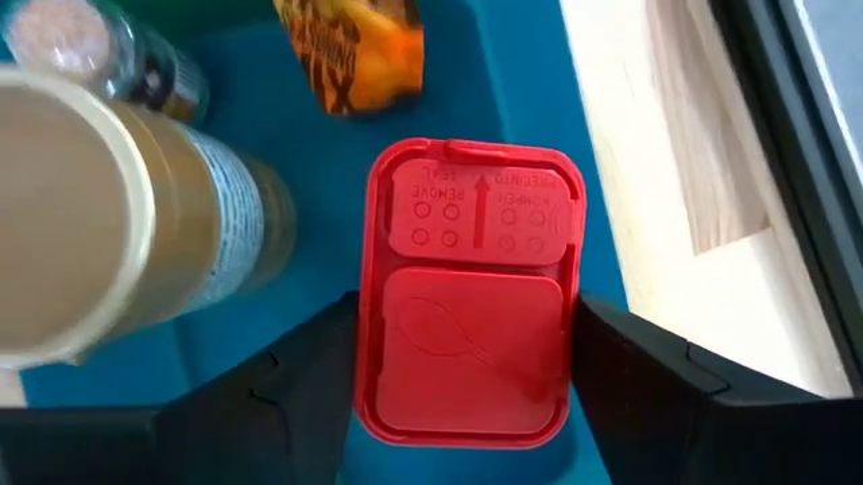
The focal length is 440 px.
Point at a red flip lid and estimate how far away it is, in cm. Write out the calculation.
Position in the image: (472, 255)
Edge pixels: (460, 446), (480, 144)
Span in pixels = sqrt((480 - 460)**2 + (446 - 144)**2) = 303 px
Actual span ~ 6.6 cm
Depth = focal length * actual span / span in pixels = 440 * 6.6 / 303 = 9.6 cm
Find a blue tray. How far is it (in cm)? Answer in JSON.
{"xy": [502, 88], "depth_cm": 20.3}
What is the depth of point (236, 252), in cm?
12.5
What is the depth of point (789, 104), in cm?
19.5
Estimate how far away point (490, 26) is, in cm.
20.1
